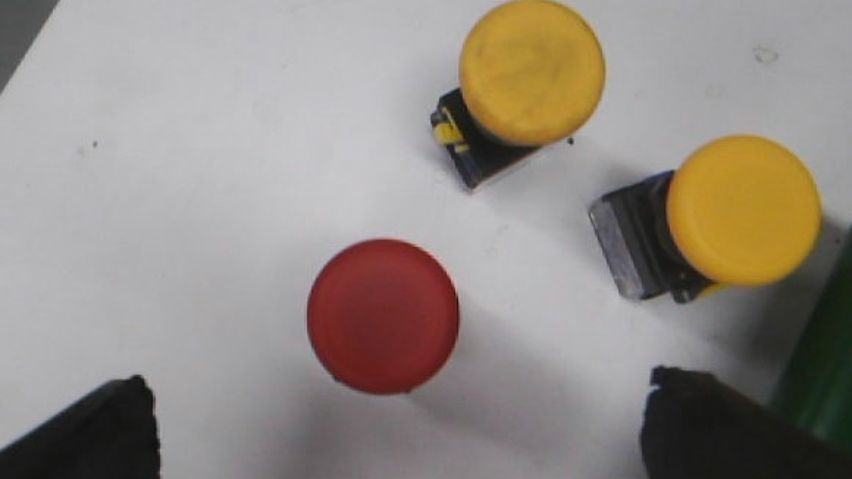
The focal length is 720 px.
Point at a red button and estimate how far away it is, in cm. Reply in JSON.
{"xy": [385, 300], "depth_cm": 17.8}
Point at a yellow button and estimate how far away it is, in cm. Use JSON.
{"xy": [744, 200], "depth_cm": 18.3}
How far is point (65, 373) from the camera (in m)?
0.246
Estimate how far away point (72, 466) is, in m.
0.085
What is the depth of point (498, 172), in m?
0.232
